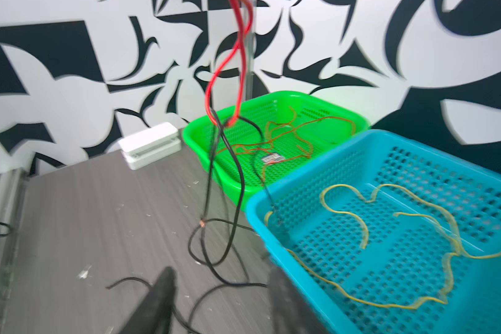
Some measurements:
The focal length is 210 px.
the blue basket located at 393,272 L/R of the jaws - right
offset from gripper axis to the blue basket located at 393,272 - right 24 cm, down 19 cm
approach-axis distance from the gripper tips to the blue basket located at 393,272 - 14 cm
